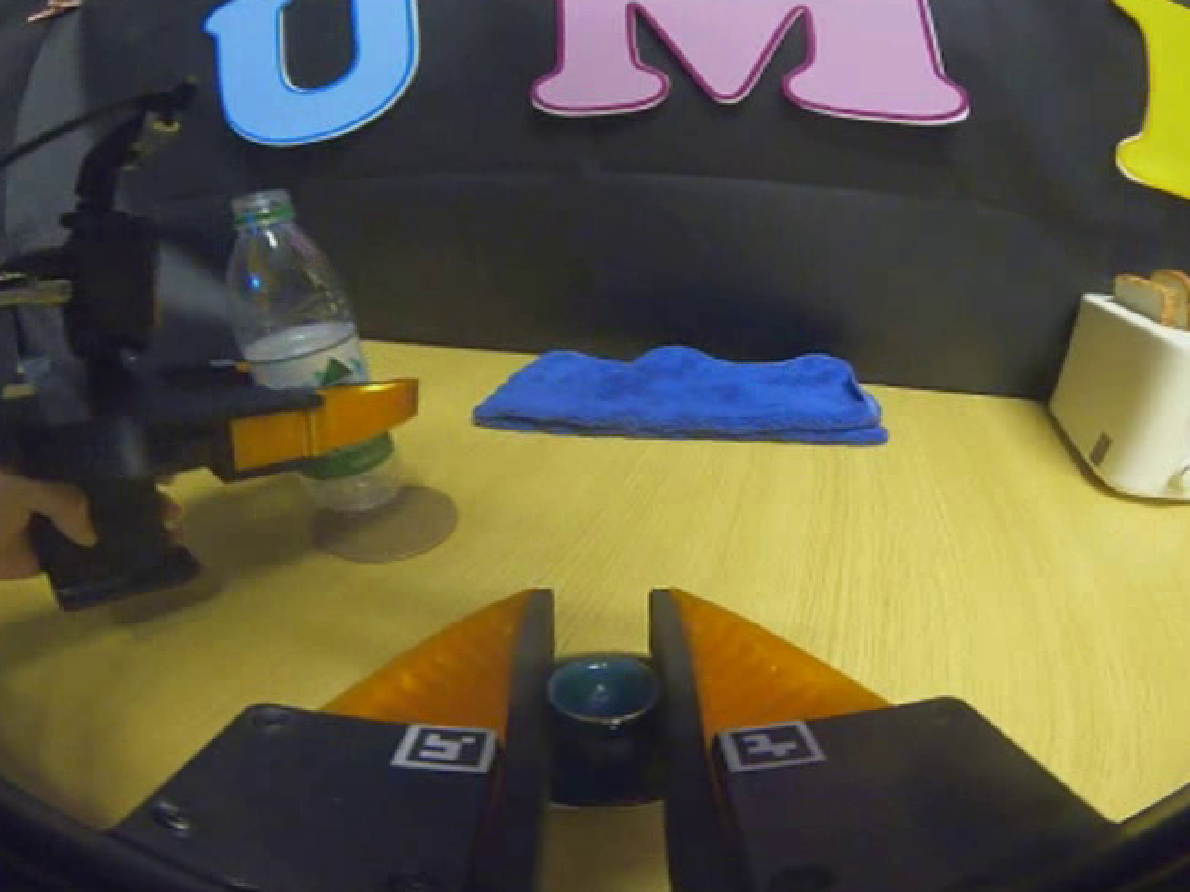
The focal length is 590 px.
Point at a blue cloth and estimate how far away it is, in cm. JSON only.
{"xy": [683, 394], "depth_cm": 51.5}
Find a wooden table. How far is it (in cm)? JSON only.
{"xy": [889, 574], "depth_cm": 29.6}
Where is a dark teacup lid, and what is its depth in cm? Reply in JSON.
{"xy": [600, 694], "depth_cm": 10.2}
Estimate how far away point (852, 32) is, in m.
0.38
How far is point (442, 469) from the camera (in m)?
0.43
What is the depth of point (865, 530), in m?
0.34
